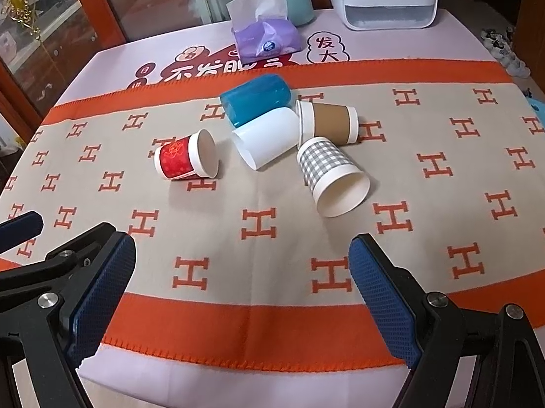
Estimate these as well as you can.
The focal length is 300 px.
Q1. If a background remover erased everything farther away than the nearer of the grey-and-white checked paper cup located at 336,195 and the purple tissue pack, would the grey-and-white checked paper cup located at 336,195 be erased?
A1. no

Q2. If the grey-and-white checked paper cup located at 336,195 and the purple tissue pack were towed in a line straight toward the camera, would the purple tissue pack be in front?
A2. no

